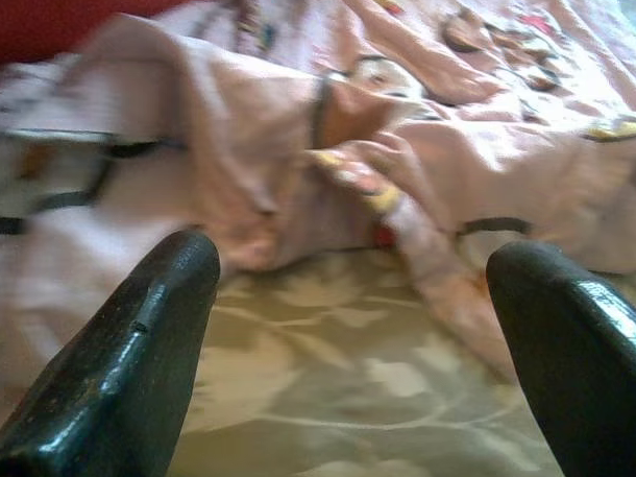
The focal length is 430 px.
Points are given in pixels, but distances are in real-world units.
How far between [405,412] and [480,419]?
0.167ft

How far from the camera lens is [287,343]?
0.954ft

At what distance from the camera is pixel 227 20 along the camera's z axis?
0.527 m

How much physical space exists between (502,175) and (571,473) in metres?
0.263

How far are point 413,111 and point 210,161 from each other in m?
0.164

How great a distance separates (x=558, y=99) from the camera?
0.555 m

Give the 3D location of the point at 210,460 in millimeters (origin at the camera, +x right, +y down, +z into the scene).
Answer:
(-68, 140, 265)

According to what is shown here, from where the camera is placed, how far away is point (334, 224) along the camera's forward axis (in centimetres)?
31.1

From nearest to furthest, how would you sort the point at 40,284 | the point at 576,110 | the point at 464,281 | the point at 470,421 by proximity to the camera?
1. the point at 40,284
2. the point at 470,421
3. the point at 464,281
4. the point at 576,110

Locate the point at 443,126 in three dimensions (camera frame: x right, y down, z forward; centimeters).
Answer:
(9.4, -8.4, 31.5)

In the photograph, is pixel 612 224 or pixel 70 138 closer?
pixel 70 138

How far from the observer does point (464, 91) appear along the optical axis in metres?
0.485

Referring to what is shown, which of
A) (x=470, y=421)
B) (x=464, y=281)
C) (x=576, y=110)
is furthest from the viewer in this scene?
(x=576, y=110)

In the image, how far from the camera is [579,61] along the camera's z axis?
646mm

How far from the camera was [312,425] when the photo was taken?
27.0 cm

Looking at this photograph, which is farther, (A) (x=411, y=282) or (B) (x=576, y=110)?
(B) (x=576, y=110)

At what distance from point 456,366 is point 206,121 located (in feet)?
0.790

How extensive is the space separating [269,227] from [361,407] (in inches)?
5.37

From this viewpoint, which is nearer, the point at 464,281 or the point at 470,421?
the point at 470,421

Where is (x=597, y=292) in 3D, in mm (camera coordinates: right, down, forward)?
(47, 9, 69)

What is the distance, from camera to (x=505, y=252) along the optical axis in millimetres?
96

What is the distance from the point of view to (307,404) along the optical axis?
274 mm

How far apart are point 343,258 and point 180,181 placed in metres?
0.136
